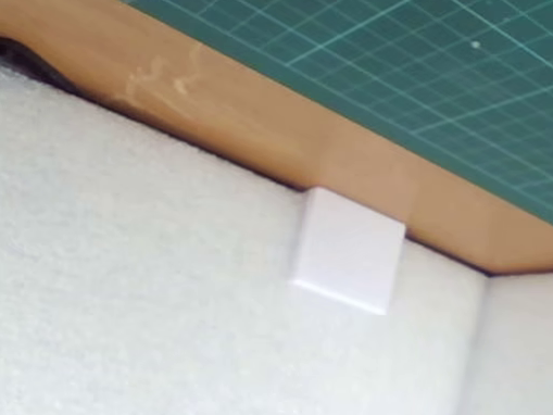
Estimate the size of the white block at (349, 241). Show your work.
Actual size ≈ 6.7 cm
Edge pixels: (329, 297), (363, 206)
Apparent size = sqrt((363 - 329)^2 + (297 - 206)^2) = 97 px
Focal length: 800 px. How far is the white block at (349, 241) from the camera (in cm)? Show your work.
Depth = focal length * actual size / apparent size = 800 * 6.7 / 97 = 55.3 cm
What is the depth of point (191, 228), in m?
0.491
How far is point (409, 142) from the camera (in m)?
0.423
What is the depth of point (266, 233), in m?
0.521
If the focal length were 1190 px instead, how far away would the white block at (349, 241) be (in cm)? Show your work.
Depth = focal length * actual size / apparent size = 1190 * 6.7 / 97 = 82.2 cm
